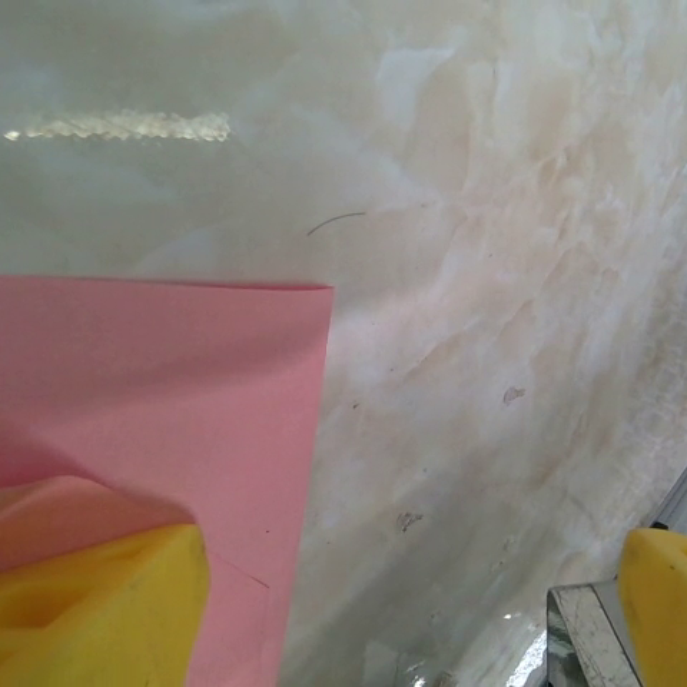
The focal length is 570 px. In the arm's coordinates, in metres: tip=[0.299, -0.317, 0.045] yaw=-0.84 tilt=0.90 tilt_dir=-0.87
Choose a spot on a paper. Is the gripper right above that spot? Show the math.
Paper: pixel (162, 392)
Spot straight below the gripper: (291, 477)
Gap right in the image ≈ -0.021 m
Gap up in the image ≈ 0.029 m
Image right, in the arm's axes = (cos(yaw), sin(yaw)) = (cos(-0.84), sin(-0.84)) = (0.667, -0.745)
Image up, in the arm's axes = (-sin(yaw), cos(yaw)) = (0.745, 0.667)
Move = gap right * image right + gap up * image up = -0.021 * (0.667, -0.745) + 0.029 * (0.745, 0.667) = (0.008, 0.035) m
Target = tip + move = (0.299, -0.317) + (0.008, 0.035) = (0.307, -0.282) m
Length of the move = sqrt(0.008^2 + 0.035^2) = 0.036 m
Lined up (within 0.02 m)? 0.036 >= 0.02, so no
